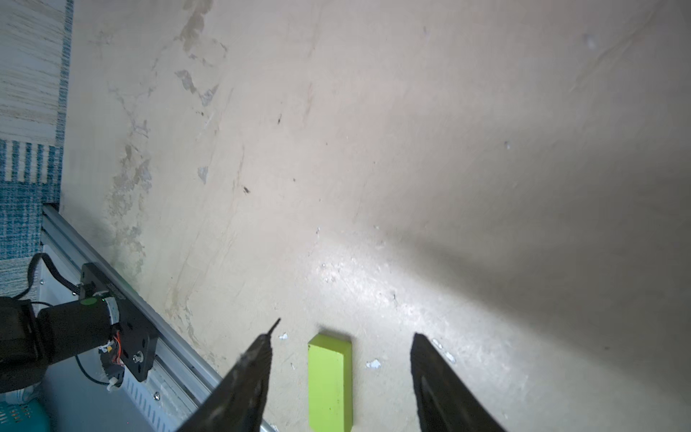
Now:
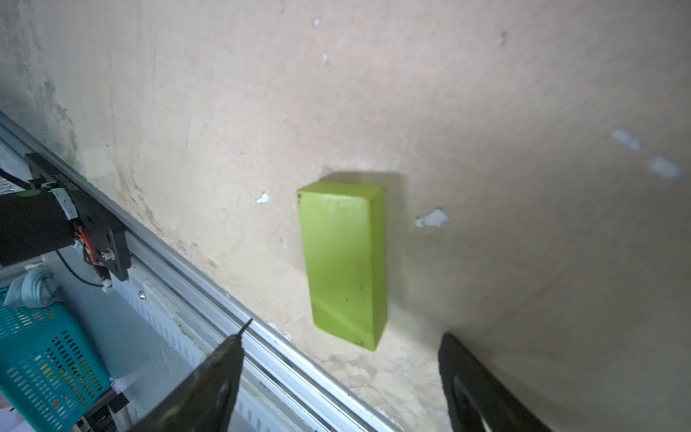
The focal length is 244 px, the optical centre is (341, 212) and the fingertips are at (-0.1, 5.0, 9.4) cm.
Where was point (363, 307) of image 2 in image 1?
[339, 414]
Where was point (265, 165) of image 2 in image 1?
[288, 318]
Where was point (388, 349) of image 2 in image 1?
out of view
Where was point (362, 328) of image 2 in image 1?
[338, 426]
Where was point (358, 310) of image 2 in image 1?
[336, 415]
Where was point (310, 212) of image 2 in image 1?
[314, 356]
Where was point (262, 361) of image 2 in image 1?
out of view
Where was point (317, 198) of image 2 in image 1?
[318, 349]
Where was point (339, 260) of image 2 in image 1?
[327, 384]
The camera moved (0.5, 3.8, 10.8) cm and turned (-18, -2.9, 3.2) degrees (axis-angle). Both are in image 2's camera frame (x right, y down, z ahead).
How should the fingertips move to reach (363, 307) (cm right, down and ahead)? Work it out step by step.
In image 1: (339, 414)
Lens distortion: small
With the camera's turn undone = (339, 414) rotated by (18, 2.9, -3.2) degrees = (358, 308)
Disparity in x = 358 - 363 = -5 px, too small to triangulate
Depth by eye ≈ 9.1 cm
Right of the camera ≈ 0.8 cm
Down from the camera ≈ 3.3 cm
From the fingertips = (right, down, depth) - fingertips = (0.8, 3.3, 9.1) - (-0.1, 5.0, 9.4) = (0.9, -1.7, -0.3) cm
Between the fingers? maybe
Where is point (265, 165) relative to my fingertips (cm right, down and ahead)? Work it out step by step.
In image 1: (288, 318)
Lens distortion: small, but non-square pixels can throw off triangulation
Depth by eye ≈ 11.4 cm
Right of the camera = (x - centre x) · depth / focal length = (265 - 341) · 11.4 / 244 = -3.6 cm
Down from the camera = (y - centre y) · depth / focal length = (165 - 212) · 11.4 / 244 = -2.2 cm
From the fingertips = (right, down, depth) - fingertips = (-3.6, -2.2, 11.4) - (-0.1, 5.0, 9.4) = (-3.5, -7.2, 2.0) cm
Between the fingers? no
